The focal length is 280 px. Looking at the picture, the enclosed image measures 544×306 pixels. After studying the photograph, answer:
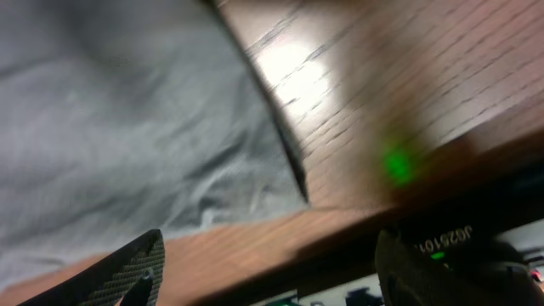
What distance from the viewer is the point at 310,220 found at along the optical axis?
0.575 ft

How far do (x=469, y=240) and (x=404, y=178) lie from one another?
4.3cm

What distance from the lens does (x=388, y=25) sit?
0.095 metres

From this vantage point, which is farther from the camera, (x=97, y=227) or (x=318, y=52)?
(x=97, y=227)

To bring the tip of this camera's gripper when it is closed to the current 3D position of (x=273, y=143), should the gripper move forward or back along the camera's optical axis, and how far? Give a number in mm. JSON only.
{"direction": "forward", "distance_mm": 31}

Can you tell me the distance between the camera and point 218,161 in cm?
13.6

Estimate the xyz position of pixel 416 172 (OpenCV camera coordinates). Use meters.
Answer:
(0.077, 0.011, 0.144)

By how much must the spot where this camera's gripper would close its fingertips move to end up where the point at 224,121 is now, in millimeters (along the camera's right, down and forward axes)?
(-20, -48, 28)

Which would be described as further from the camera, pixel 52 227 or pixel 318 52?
pixel 52 227

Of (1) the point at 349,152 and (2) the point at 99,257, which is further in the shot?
(2) the point at 99,257

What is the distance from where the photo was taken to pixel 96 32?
97 millimetres

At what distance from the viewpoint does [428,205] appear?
0.162 m

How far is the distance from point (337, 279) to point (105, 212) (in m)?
0.151

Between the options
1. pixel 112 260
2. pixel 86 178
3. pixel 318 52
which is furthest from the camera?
pixel 86 178

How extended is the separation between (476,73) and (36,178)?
21.2 cm

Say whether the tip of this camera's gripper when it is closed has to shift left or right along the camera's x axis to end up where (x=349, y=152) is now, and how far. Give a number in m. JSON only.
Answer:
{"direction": "right", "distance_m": 0.039}

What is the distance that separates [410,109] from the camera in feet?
0.385

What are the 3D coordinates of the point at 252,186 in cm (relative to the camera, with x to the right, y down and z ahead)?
(-0.9, 1.7, 13.5)

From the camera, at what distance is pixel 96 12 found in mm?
93

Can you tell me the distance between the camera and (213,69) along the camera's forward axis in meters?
0.107

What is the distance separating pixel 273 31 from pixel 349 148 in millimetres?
66

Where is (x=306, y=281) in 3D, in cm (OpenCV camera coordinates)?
(2.7, 9.6, 20.3)

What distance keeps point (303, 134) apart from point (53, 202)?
0.147m

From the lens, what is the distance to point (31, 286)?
0.243 m

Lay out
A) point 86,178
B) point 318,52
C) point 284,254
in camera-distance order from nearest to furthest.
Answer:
point 318,52, point 86,178, point 284,254

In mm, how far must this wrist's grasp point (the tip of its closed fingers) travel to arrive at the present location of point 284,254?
120

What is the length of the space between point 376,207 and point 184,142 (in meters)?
0.116
